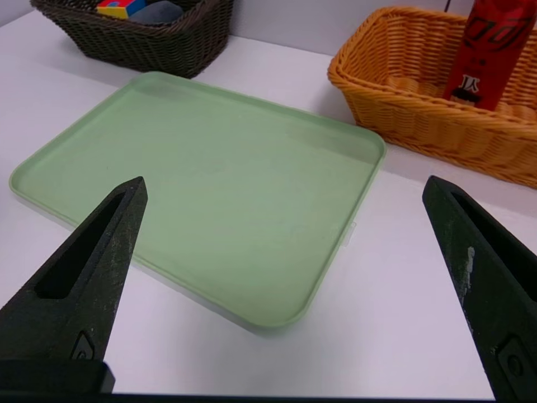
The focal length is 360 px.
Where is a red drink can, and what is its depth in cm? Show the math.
Location: (502, 18)
Endpoints: (462, 37), (518, 58)
Size in the image = √((518 - 462)² + (58 - 37)²) = 60 px
Actual size ≈ 5.5 cm
Distance = focal length × actual size / size in the image = 360 × 5.5 / 60 = 33.0 cm
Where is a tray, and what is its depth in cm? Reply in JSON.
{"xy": [255, 168], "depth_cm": 41.5}
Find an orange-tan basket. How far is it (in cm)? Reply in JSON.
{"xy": [533, 143], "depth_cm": 30.9}
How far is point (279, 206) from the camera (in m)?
0.378
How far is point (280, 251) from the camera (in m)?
0.343
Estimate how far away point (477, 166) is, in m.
0.379
